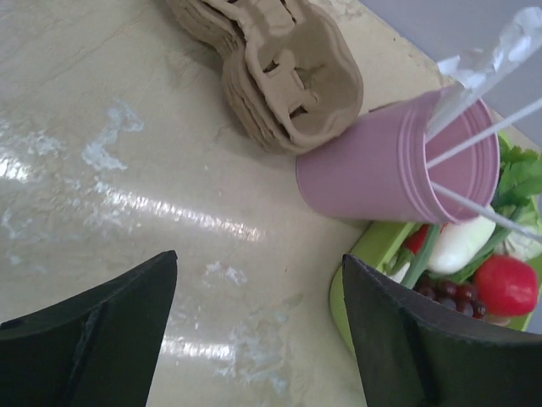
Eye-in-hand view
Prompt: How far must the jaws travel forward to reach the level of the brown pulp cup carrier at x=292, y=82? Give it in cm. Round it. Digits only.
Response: 21

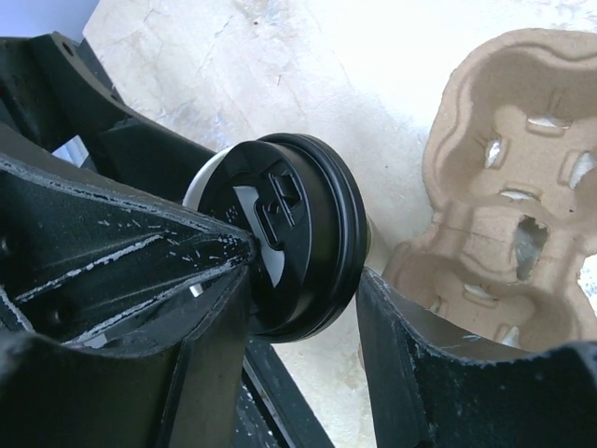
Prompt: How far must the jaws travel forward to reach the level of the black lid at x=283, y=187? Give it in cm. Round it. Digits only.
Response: 2

